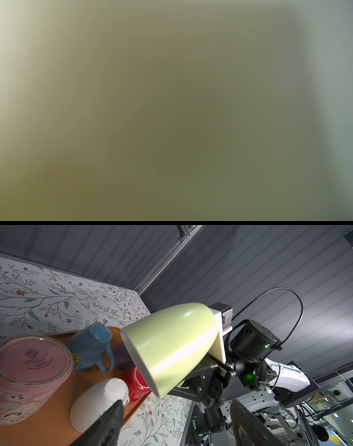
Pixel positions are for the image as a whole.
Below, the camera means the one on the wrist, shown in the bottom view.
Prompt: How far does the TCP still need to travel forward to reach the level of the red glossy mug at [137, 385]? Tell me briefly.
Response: 6.8in.

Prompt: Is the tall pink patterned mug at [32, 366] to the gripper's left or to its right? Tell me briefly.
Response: Left!

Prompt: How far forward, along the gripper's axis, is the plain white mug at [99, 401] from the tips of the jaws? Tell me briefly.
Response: 3.6in along the approach axis.

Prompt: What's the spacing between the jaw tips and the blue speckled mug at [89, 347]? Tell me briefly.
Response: Something like 10.7in.

